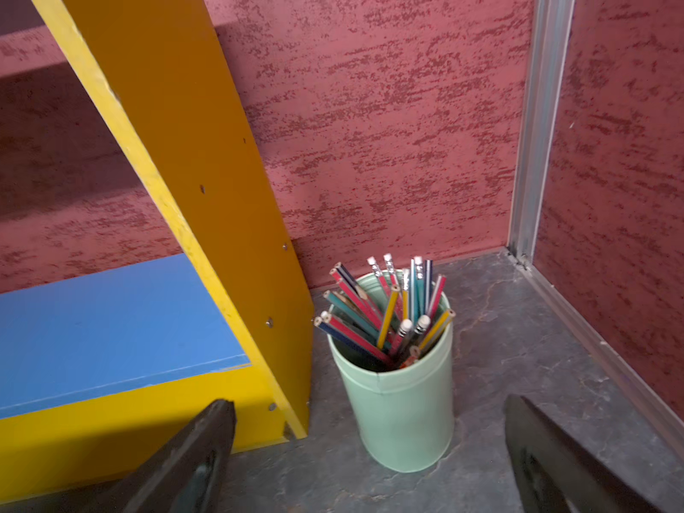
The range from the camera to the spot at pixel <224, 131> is 27.5 centimeters.
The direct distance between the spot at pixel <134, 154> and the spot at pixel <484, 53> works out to 42.7 centimeters.
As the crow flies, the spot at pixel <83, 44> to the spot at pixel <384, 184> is 37.7 centimeters.
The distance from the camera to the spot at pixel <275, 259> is 35.2 centimeters.
